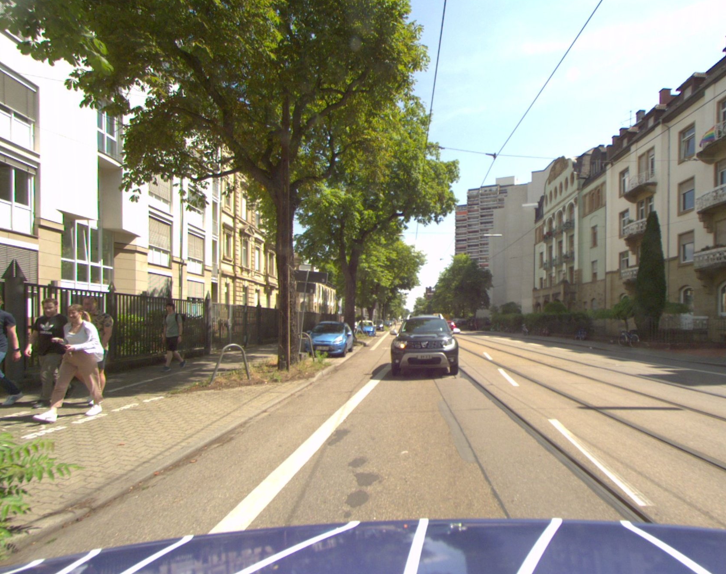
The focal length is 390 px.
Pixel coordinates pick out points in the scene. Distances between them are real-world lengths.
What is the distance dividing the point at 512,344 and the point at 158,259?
21040 millimetres

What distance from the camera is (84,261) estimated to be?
21.8 metres

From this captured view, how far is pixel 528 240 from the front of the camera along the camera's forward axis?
59.5m

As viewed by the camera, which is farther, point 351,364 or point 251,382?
point 351,364

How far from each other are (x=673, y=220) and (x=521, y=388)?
2532 cm

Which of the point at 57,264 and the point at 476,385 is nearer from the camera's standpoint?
the point at 476,385

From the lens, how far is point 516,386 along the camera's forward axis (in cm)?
865

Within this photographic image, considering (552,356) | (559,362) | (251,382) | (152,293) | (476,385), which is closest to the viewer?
(476,385)

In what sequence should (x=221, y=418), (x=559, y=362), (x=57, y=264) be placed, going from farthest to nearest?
(x=57, y=264)
(x=559, y=362)
(x=221, y=418)

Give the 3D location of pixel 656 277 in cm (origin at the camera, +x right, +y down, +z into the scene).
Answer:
(1583, -57, 1907)

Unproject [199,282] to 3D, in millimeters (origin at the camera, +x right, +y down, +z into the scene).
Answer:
(-10262, -145, 27575)

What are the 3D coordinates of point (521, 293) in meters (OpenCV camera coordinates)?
(28.33, 1.20, 66.01)

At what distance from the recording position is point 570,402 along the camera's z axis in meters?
6.91

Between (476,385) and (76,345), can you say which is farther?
(476,385)

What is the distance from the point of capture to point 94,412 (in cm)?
654

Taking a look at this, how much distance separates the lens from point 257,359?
588 inches

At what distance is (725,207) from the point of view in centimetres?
1941

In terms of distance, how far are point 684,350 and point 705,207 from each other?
33.1 ft

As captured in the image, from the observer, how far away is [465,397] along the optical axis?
7.66 m

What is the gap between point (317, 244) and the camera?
22773 mm

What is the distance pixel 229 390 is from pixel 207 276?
21.2 meters

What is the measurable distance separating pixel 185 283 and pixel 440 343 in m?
20.3

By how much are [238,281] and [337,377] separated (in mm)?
23453
